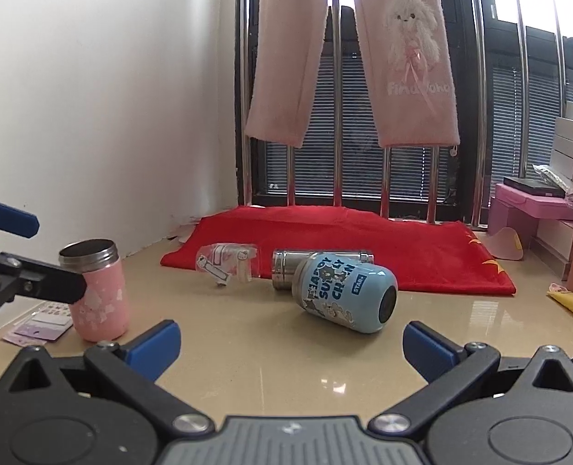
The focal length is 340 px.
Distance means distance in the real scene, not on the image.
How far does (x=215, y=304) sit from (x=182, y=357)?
133mm

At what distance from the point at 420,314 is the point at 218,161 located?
2.717ft

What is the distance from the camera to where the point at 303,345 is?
376 mm

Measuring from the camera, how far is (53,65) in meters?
0.428

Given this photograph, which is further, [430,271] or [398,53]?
[398,53]

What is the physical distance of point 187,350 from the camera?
1.204ft

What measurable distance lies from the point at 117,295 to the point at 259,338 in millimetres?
179

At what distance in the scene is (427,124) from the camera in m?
0.709

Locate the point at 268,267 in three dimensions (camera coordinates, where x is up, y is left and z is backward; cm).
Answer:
(-6.1, 3.1, -59.4)

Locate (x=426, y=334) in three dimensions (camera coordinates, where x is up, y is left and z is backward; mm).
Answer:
(-37, -50, -112)

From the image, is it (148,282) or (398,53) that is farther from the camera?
(398,53)

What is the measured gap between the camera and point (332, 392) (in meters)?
0.297

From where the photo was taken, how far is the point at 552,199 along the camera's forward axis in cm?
56.6

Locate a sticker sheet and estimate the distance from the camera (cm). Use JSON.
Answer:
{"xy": [39, 327], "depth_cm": 37.7}

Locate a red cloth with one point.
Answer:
[338, 247]

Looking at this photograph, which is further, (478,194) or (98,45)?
(478,194)

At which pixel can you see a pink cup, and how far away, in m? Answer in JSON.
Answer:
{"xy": [97, 290], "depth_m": 0.342}

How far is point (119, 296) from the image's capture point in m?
0.372

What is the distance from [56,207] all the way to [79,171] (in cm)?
8.3

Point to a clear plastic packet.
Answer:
[225, 260]

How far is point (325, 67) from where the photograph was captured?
0.860 metres
